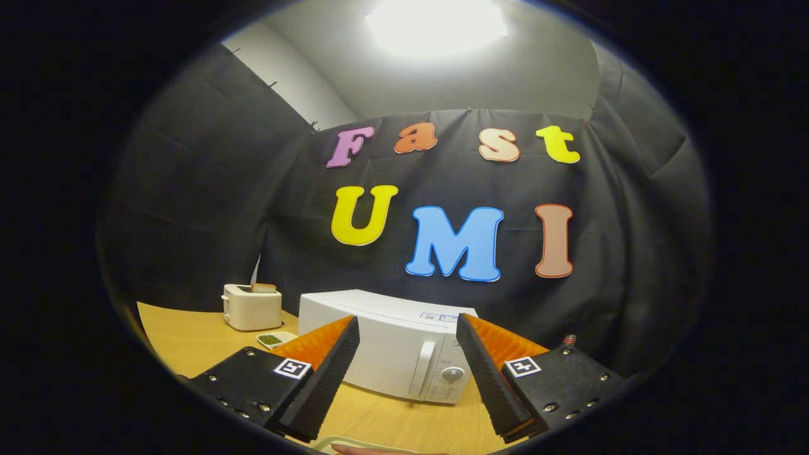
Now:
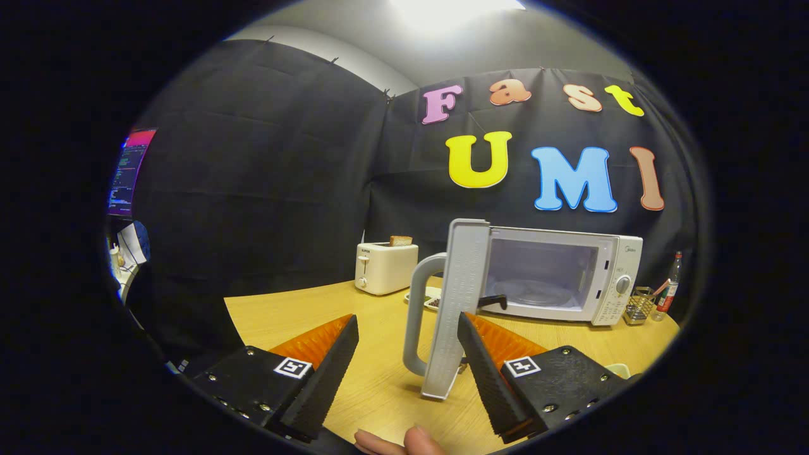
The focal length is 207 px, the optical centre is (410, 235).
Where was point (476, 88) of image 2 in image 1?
[388, 131]
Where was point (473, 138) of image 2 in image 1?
[361, 190]
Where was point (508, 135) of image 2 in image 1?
[394, 190]
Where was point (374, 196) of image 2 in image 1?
[268, 235]
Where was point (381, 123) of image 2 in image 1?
[294, 159]
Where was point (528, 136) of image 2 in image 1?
[416, 192]
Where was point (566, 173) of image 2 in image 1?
[445, 237]
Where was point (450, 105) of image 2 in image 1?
[355, 149]
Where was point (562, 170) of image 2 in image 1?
[442, 233]
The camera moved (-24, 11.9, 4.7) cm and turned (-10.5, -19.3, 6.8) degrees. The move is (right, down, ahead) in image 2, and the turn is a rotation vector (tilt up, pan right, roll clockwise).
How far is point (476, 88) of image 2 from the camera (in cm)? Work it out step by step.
Same point in image 1: (388, 131)
Lens distortion: too large to triangulate
Depth by eye ≈ 79.1 cm
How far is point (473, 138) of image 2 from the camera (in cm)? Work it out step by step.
Same point in image 1: (361, 190)
Lens distortion: too large to triangulate
Depth by eye ≈ 82.0 cm
